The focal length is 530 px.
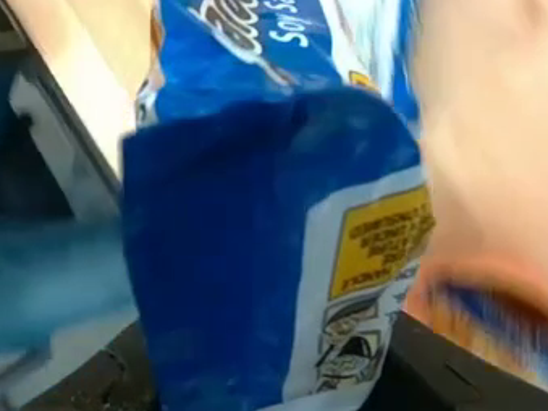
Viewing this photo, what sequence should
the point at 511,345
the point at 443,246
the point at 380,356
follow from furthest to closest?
the point at 443,246, the point at 511,345, the point at 380,356

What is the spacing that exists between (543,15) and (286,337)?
25.6 cm

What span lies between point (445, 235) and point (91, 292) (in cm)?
52.0

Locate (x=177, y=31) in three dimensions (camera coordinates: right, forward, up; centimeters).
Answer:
(-1.2, 6.2, 2.1)

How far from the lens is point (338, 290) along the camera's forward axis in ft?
0.20

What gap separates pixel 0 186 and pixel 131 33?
20.86 inches

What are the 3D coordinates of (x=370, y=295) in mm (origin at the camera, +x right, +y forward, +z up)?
(11, 65, -11)

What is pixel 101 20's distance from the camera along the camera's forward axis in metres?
0.35

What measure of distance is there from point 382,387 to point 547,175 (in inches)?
9.37

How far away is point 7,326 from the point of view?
70.2 centimetres

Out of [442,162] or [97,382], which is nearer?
[97,382]

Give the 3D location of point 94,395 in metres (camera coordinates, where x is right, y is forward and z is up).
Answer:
(-0.021, 0.059, -0.022)

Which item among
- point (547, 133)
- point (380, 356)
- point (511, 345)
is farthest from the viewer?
point (547, 133)

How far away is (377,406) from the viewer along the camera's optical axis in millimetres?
78

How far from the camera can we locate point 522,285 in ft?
0.96

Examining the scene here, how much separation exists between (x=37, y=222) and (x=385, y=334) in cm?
74.4

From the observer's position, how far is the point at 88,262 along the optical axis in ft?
2.20

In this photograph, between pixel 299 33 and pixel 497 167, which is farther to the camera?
pixel 497 167

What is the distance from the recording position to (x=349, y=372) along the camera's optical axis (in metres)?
0.07

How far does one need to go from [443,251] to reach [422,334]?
235 mm

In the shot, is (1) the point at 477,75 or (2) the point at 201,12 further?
(1) the point at 477,75

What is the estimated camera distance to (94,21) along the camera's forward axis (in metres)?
0.35

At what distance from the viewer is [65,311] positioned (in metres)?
0.70
